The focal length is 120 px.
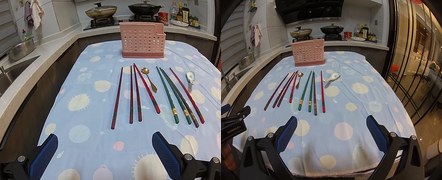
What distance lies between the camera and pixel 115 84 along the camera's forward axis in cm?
33.7

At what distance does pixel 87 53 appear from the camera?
0.571 metres

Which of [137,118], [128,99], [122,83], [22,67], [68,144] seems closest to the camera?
[68,144]

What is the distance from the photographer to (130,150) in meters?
0.186

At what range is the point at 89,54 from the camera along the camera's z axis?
54.6 cm

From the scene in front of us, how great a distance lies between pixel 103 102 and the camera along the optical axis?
289 mm

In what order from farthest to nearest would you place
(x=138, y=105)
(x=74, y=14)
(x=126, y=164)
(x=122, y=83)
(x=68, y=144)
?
(x=74, y=14) > (x=122, y=83) > (x=138, y=105) > (x=68, y=144) > (x=126, y=164)

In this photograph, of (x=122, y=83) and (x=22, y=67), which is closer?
(x=122, y=83)

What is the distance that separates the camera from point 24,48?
65.1cm

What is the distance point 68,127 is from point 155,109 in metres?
0.206

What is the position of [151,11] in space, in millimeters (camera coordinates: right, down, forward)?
(381, -731, 839)

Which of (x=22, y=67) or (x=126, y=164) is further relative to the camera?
(x=22, y=67)

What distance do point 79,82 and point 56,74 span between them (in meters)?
0.270

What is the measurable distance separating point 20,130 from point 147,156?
1.255 ft

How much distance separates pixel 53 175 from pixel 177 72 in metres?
0.457

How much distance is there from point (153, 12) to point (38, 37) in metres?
1.082

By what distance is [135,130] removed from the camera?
0.218 metres

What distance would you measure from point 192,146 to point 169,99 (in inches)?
5.17

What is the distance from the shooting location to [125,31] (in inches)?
15.71

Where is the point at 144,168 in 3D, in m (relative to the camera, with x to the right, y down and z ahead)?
(0.060, 0.130, 0.156)

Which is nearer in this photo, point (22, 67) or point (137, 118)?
point (137, 118)

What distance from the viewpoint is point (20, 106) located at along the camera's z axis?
11.67 inches

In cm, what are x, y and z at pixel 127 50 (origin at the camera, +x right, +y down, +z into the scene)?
(6.9, -16.2, 45.4)
